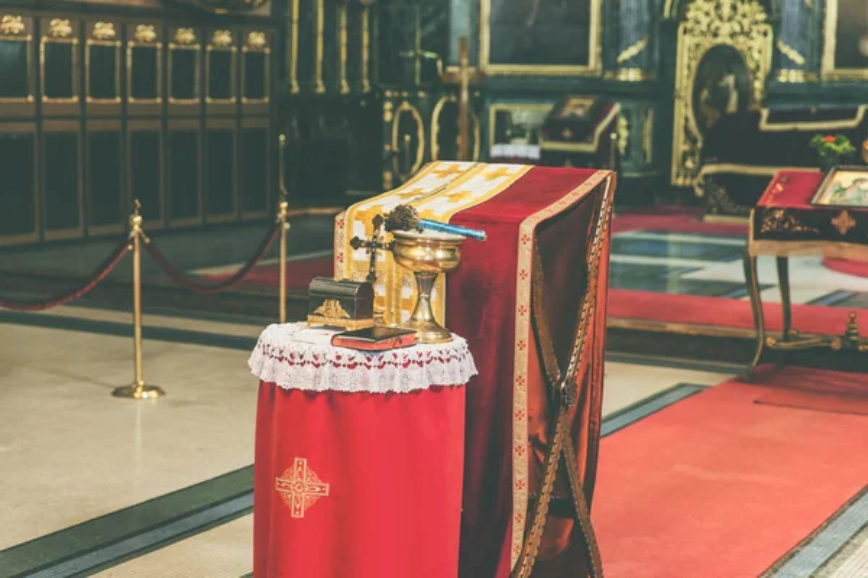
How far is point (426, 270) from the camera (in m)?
3.824
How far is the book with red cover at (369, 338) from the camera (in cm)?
364.3
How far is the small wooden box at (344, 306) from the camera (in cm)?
382.6
